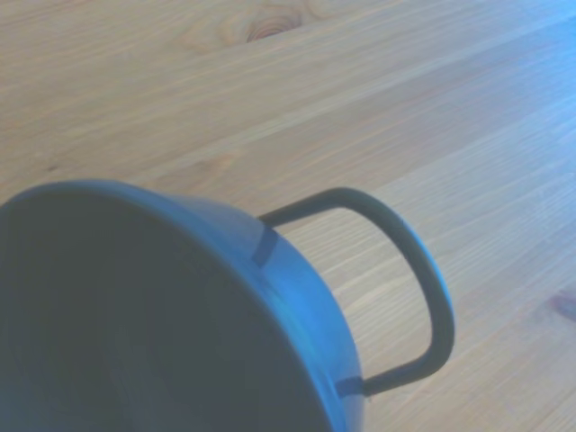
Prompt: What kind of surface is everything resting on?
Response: A light wooden surface

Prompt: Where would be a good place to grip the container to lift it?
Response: By its looped side handle

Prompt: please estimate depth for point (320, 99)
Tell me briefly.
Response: Point (320, 99) sits 281 mm from the camera.

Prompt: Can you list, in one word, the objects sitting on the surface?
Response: Pot

